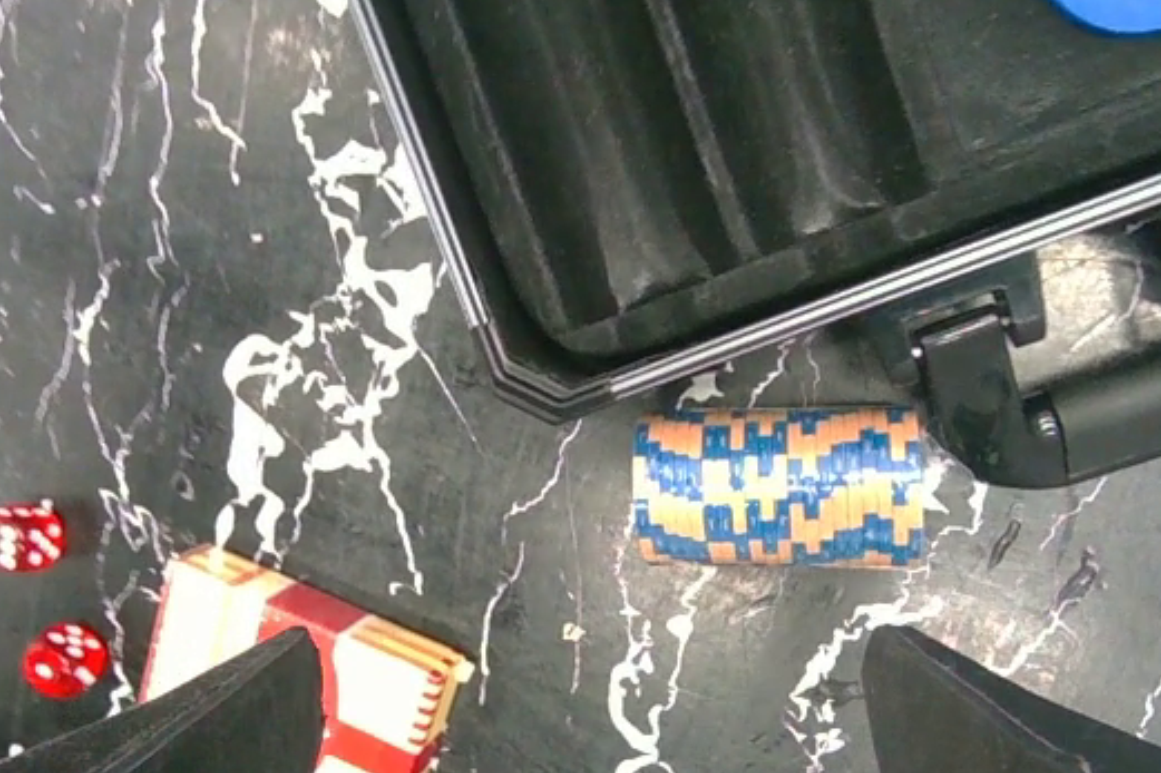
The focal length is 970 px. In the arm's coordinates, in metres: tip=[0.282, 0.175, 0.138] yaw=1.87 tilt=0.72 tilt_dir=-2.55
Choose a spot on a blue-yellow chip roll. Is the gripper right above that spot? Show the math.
Blue-yellow chip roll: pixel (767, 484)
Where the gripper would land: (680, 528)
Offset right in the picture ≈ 0.020 m
Offset up in the picture ≈ 0.012 m
Picture right, in the arm's axes = (cos(yaw), sin(yaw)) = (cos(1.87), sin(1.87)) = (-0.295, 0.956)
Picture up, in the arm's axes = (-sin(yaw), cos(yaw)) = (-0.956, -0.295)
Move = offset right × picture right + offset up × picture up = 0.020 × (-0.295, 0.956) + 0.012 × (-0.956, -0.295) = (-0.017, 0.016) m
Goal = tip + move = (0.282, 0.175) + (-0.017, 0.016) = (0.265, 0.191) m
Length of the move = √((-0.017)² + 0.016²) = 0.023 m
Lined up (within 0.02 m)? 0.023 ≥ 0.02, so no
